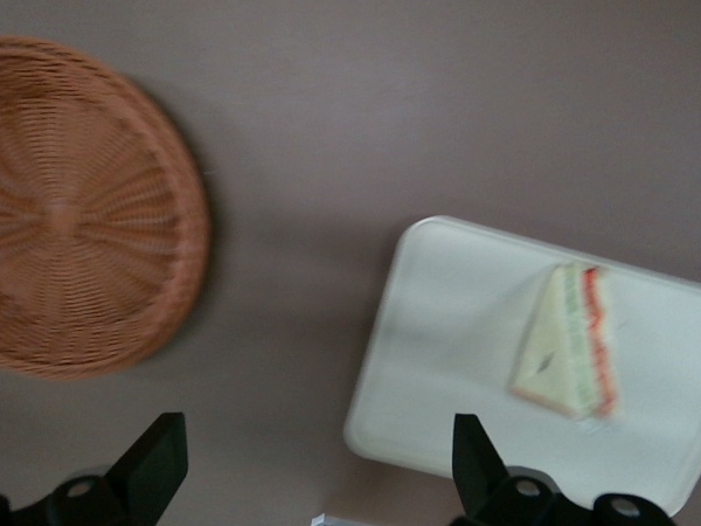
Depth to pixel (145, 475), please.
11.9 centimeters.
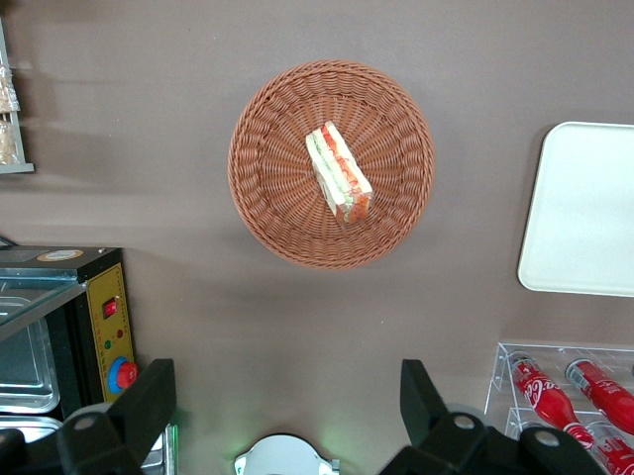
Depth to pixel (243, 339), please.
67.2 centimeters.
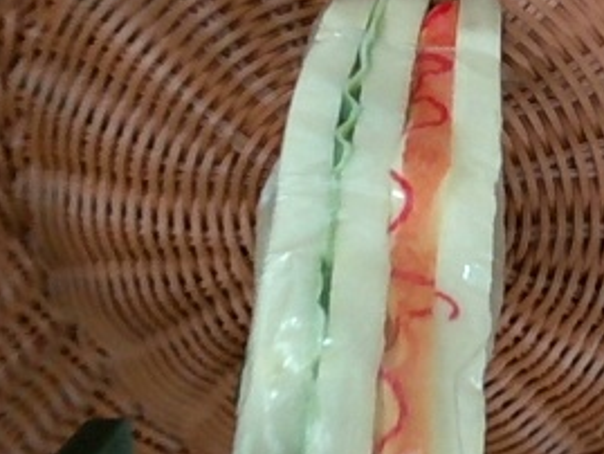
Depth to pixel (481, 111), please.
19.7 centimeters.
